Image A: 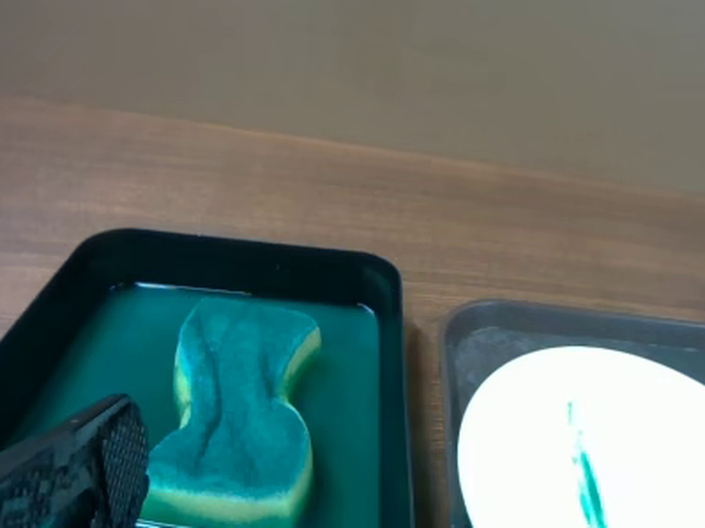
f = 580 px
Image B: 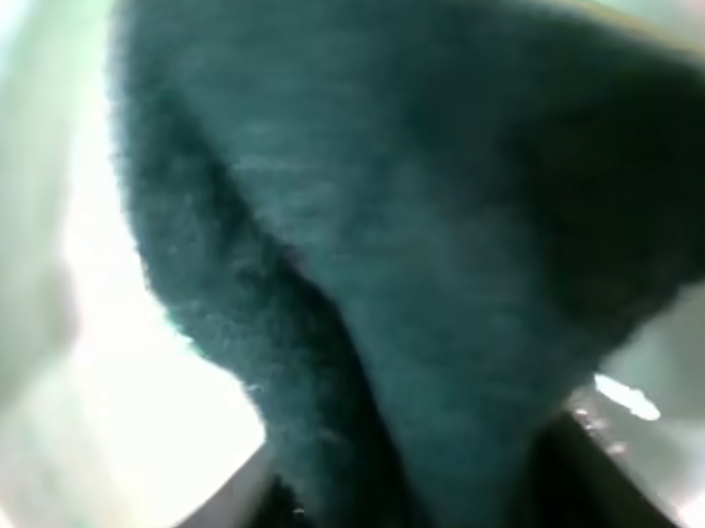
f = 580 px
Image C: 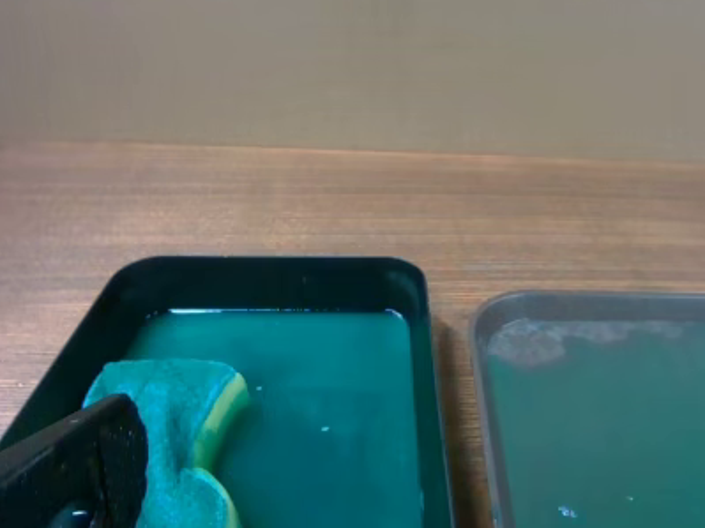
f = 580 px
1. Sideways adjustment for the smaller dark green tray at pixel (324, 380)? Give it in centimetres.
6.1 cm to the left
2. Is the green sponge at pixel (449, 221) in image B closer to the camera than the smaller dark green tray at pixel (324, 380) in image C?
yes
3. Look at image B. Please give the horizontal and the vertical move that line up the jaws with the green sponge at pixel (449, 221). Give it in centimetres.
0.3 cm to the right and 4.0 cm up
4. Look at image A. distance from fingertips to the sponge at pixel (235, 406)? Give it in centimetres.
about 19.2 cm
